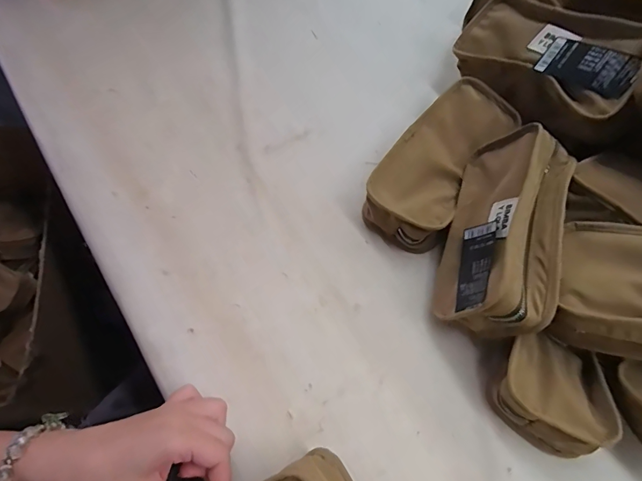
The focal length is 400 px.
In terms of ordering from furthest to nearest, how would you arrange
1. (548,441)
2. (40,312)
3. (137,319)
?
1. (40,312)
2. (137,319)
3. (548,441)

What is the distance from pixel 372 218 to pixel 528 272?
0.14 m

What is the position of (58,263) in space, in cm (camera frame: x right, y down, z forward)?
(-51.3, 4.5, 74.9)

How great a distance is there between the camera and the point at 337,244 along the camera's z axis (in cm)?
42.1

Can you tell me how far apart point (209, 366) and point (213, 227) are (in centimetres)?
14.8

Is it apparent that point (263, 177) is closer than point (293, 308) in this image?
No

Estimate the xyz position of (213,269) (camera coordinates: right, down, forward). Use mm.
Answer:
(-113, 30, 407)

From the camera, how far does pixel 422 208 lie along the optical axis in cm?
38.7

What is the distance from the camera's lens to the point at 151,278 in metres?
0.40

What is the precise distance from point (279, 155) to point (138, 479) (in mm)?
338

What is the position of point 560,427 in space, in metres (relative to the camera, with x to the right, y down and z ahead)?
(0.178, 0.140, 0.310)

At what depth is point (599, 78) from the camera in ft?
1.21

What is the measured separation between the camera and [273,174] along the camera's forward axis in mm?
454

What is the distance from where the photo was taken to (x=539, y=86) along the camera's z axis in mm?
406

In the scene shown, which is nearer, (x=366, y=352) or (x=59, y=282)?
(x=366, y=352)

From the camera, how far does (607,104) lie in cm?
36.1

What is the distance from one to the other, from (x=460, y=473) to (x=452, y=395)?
0.06m

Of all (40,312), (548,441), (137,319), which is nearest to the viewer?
(548,441)

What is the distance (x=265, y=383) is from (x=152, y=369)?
0.350ft

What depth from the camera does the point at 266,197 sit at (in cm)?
44.2

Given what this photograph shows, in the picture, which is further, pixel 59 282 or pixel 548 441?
pixel 59 282

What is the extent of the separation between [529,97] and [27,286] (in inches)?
39.87

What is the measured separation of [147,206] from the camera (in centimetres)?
43.8
